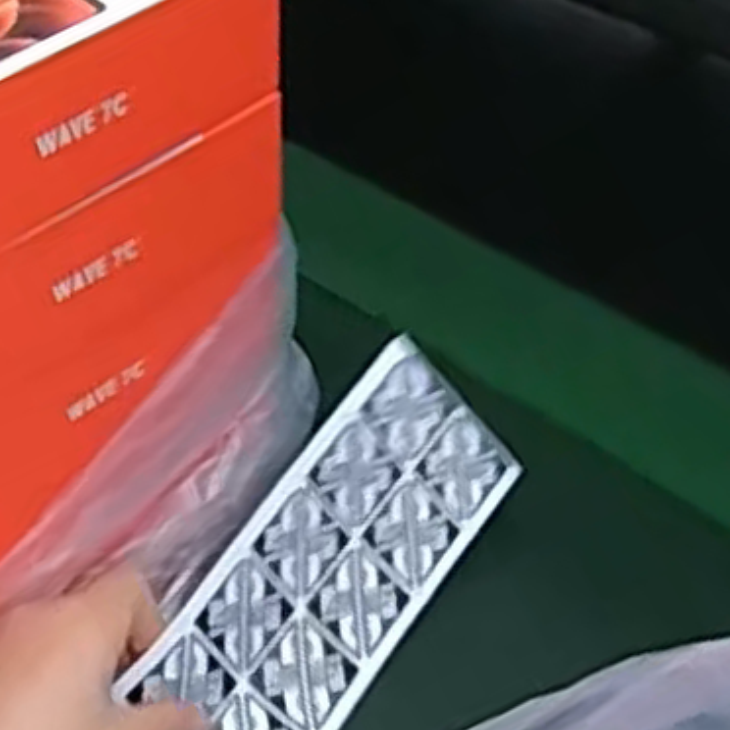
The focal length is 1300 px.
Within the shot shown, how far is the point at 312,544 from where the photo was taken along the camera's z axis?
544 millimetres

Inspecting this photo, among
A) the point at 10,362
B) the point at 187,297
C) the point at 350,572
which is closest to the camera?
the point at 10,362

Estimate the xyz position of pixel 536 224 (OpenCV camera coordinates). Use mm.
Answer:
(160, -132, 1235)

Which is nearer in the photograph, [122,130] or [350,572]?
[122,130]

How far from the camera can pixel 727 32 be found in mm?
1108

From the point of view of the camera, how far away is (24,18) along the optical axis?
37.6cm

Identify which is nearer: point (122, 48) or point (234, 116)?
point (122, 48)

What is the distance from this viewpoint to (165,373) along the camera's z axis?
0.480 metres

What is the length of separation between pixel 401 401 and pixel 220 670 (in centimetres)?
13.6

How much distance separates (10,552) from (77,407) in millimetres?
58

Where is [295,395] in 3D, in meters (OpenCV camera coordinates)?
(-0.030, 0.013, 0.563)

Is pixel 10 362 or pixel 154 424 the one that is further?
pixel 154 424

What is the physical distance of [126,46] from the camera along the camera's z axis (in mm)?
383

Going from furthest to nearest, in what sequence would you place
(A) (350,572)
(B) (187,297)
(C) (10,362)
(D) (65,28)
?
(A) (350,572), (B) (187,297), (C) (10,362), (D) (65,28)

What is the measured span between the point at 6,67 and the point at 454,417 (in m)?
0.282

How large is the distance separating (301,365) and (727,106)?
682 mm

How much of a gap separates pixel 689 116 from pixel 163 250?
0.797 metres

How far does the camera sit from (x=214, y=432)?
526 millimetres

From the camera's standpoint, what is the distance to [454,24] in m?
1.157

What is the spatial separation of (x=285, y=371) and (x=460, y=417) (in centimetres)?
8.1

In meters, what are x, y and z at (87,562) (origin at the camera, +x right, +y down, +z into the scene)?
(-0.107, 0.076, 0.497)

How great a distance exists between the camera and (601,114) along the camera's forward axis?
1182 mm

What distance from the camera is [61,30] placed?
373mm
